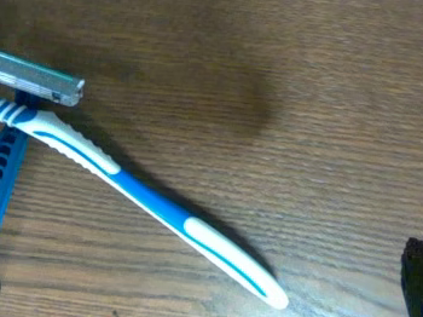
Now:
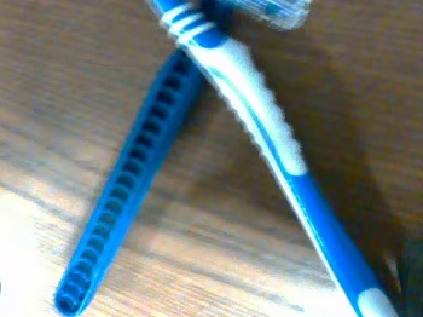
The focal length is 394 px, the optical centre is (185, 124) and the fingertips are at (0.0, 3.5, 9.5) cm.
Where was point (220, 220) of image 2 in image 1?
[54, 243]
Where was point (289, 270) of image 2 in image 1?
[107, 268]
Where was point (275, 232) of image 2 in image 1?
[94, 243]
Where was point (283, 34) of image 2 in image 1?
[71, 109]
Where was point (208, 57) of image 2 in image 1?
[29, 126]
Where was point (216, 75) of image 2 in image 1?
[39, 134]
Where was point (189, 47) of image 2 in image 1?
[13, 124]
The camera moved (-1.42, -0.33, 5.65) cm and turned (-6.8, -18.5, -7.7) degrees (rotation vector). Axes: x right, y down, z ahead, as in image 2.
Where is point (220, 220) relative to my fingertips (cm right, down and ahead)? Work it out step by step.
Match in image 1: (54, 243)
Lens distortion: small
With the camera's turn undone = (54, 243) rotated by (6.8, 18.5, 7.7) degrees = (177, 179)
Parallax in x = 177 - 220 = -43 px
Pixels from centre = 177 - 185 = -8 px
Depth = (focal length × move right - pixels from centre × move ahead) / parallax = (394 × (-1.42) - (-8) × 5.65) / (-43) = (-559.48 - (-45.2)) / (-43) = -514.28 / (-43) = 12.0 cm
Right of the camera = (x - centre x) × depth / focal length = (220 - 185) × 12.0 / 394 = 1.1 cm
Down from the camera = (y - centre y) × depth / focal length = (220 - 124) × 12.0 / 394 = 2.9 cm
From the fingertips = (right, down, depth) - fingertips = (1.1, 2.9, 12.0) - (0.0, 3.5, 9.5) = (1.1, -0.6, 2.5) cm
Would closing now pinch that exact spot? no
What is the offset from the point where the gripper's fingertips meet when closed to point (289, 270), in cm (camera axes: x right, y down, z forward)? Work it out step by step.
Match in image 1: (107, 268)
Lens distortion: small
With the camera's turn undone = (107, 268) rotated by (6.8, 18.5, 7.7) degrees = (221, 212)
Parallax in x = 221 - 289 = -68 px
Pixels from centre = 221 - 185 = 36 px
Depth = (focal length × move right - pixels from centre × move ahead) / parallax = (394 × (-1.42) - 36 × 5.65) / (-68) = (-559.48 - 203.4) / (-68) = -762.88 / (-68) = 11.2 cm
Right of the camera = (x - centre x) × depth / focal length = (289 - 185) × 11.2 / 394 = 3.0 cm
Down from the camera = (y - centre y) × depth / focal length = (270 - 124) × 11.2 / 394 = 4.2 cm
From the fingertips = (right, down, depth) - fingertips = (3.0, 4.2, 11.2) - (0.0, 3.5, 9.5) = (3.0, 0.7, 1.7) cm
Would closing now pinch that exact spot? maybe
